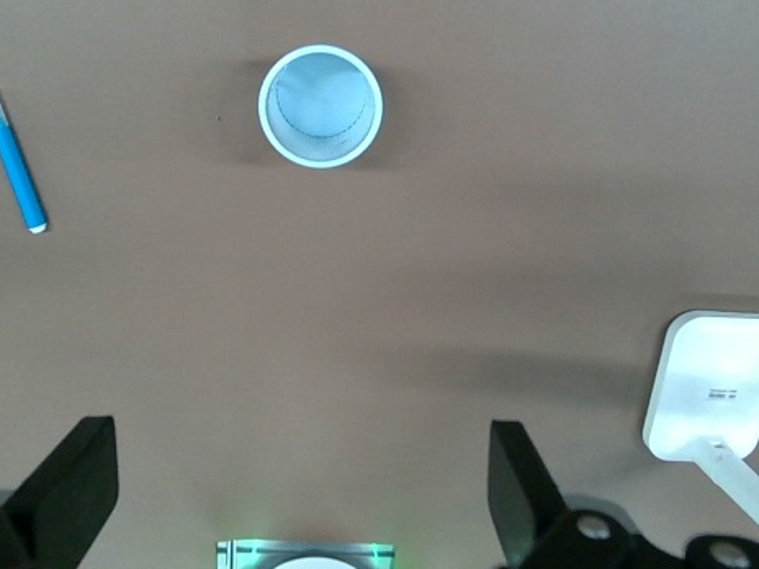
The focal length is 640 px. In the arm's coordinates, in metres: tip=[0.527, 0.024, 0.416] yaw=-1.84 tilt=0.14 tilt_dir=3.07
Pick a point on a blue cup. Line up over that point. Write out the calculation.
Blue cup: pixel (321, 103)
Where the gripper would land: (321, 152)
Gap right in the picture ≈ 0.001 m
Gap up in the picture ≈ 0.044 m
Picture right, in the arm's axes = (cos(yaw), sin(yaw)) = (cos(-1.84), sin(-1.84)) = (-0.266, -0.964)
Picture up, in the arm's axes = (-sin(yaw), cos(yaw)) = (0.964, -0.266)
Move = gap right × picture right + gap up × picture up = 0.001 × (-0.266, -0.964) + 0.044 × (0.964, -0.266) = (0.042, -0.013) m
Target = tip + move = (0.527, 0.024) + (0.042, -0.013) = (0.569, 0.011) m
Distance to move = √(0.042² + (-0.013)²) = 0.044 m
Lined up before moving (within 0.02 m)? 0.044 ≥ 0.02, so no
